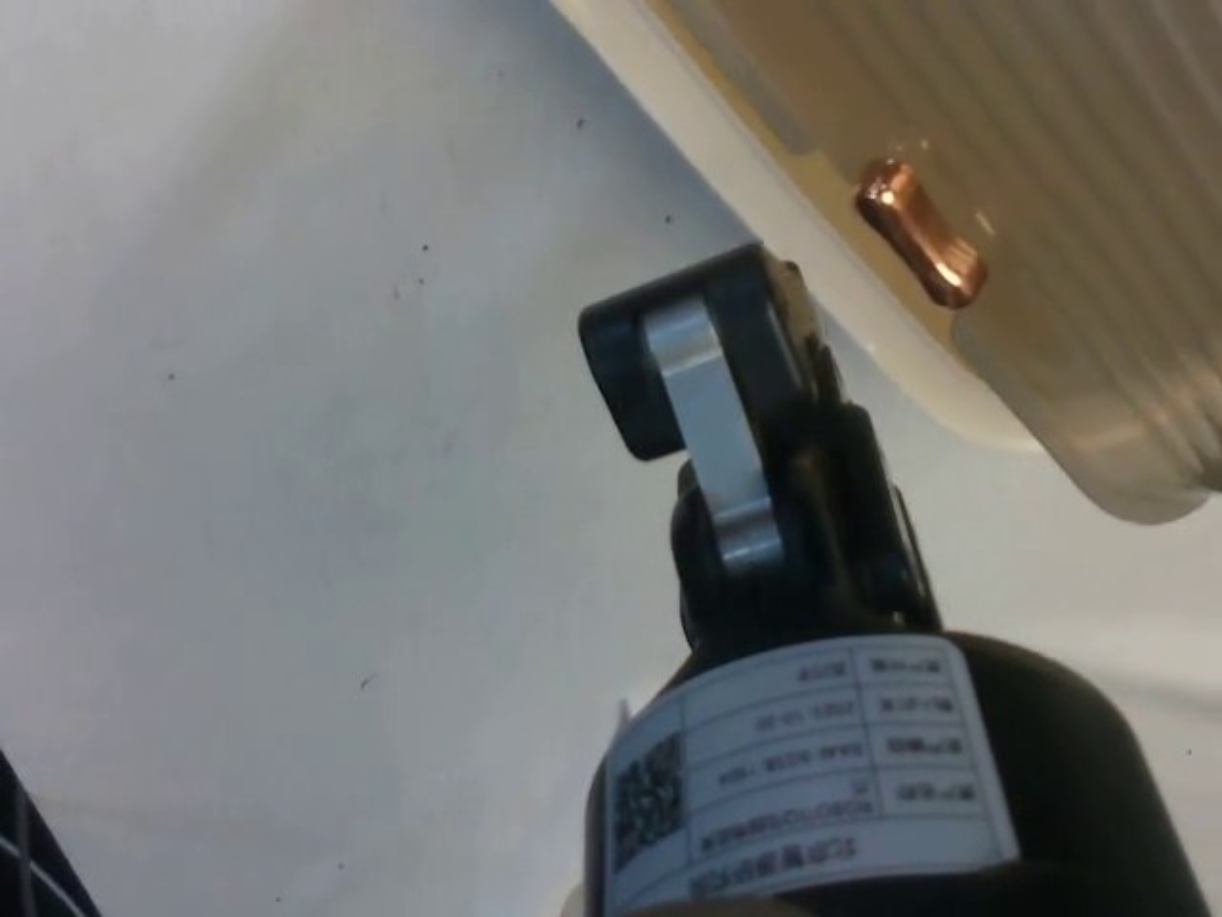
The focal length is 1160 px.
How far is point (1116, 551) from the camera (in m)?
0.633
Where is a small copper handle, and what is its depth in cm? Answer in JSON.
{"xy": [892, 201], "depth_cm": 27.5}
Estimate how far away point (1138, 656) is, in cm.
67.8
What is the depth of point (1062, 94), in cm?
24.3
